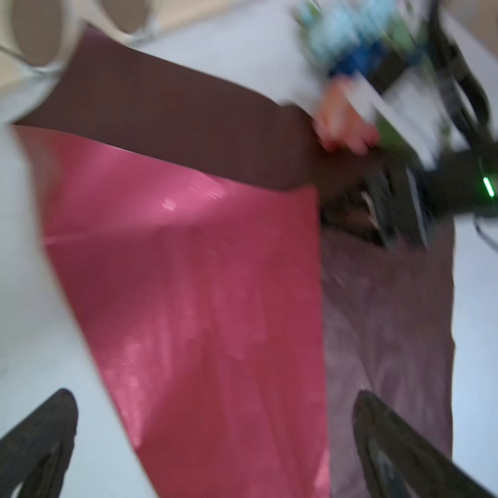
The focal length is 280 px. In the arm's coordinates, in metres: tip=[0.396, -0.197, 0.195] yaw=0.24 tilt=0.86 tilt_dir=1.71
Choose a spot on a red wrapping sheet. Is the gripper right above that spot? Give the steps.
Red wrapping sheet: at (184, 255)
Going straight down, the gripper lands at: (190, 384)
Error right in the image ≈ -0.008 m
Error up in the image ≈ 0.117 m
Image right, in the arm's axes = (cos(yaw), sin(yaw)) = (cos(0.24), sin(0.24)) = (0.971, 0.238)
Image up, in the arm's axes = (-sin(yaw), cos(yaw)) = (-0.238, 0.971)
Move = error right × image right + error up × image up = -0.008 × (0.971, 0.238) + 0.117 × (-0.238, 0.971) = (-0.036, 0.112) m
New position = tip + move = (0.396, -0.197) + (-0.036, 0.112) = (0.360, -0.085) m
Distance to move = √((-0.036)² + 0.112²) = 0.118 m
Lined up (within 0.02 m)? 0.118 ≥ 0.02, so no
